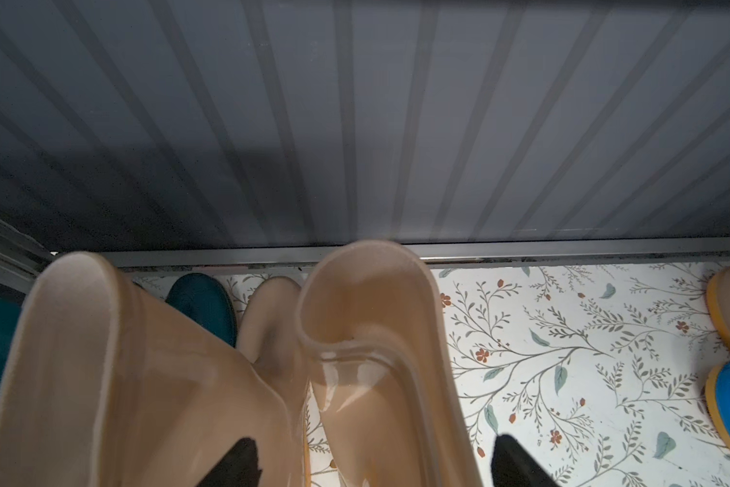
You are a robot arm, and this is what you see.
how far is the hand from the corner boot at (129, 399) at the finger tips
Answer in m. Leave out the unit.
0.090

